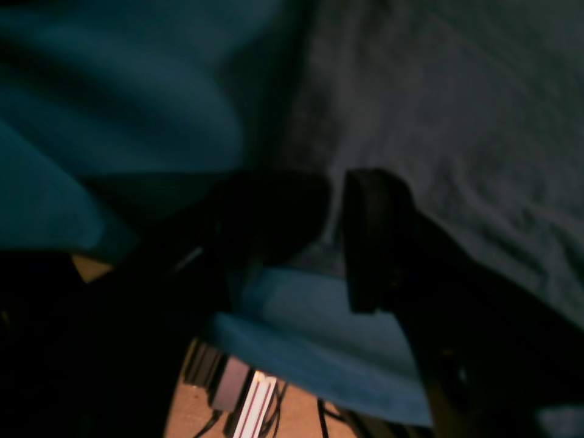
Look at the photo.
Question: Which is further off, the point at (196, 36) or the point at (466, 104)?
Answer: the point at (466, 104)

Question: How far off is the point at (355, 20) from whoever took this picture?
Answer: 135 mm

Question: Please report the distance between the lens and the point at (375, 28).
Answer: 137 mm

